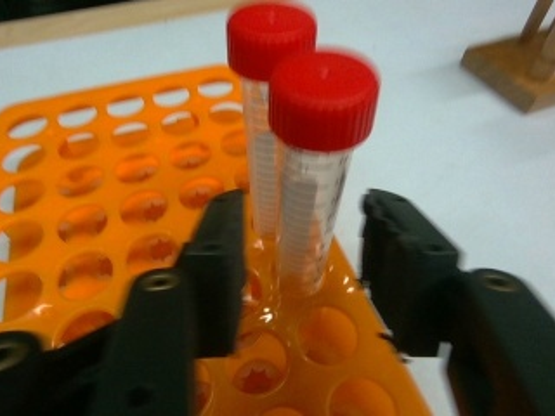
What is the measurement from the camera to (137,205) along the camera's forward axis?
0.15 meters

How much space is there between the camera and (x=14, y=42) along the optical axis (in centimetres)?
34.4

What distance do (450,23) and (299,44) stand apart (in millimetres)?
322

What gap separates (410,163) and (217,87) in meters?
0.12

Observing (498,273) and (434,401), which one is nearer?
(498,273)

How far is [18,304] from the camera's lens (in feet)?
0.40

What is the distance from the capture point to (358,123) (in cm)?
7.0

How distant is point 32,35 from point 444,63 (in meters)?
0.37

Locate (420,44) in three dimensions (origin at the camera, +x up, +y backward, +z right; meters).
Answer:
(0.136, -0.314, 0.119)

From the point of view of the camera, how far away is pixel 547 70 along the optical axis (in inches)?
9.78

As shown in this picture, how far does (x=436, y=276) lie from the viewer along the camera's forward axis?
73mm

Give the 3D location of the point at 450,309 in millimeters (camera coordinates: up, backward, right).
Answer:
(-20, -75, 34)

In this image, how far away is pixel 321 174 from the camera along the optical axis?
82 mm

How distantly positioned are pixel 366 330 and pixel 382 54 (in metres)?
0.26

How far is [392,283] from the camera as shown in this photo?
8.2cm

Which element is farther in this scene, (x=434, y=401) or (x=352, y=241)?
(x=352, y=241)

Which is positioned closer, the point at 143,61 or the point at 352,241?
the point at 352,241

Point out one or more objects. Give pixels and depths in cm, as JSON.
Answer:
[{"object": "orange rack", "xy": [66, 226], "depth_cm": 14.0}]
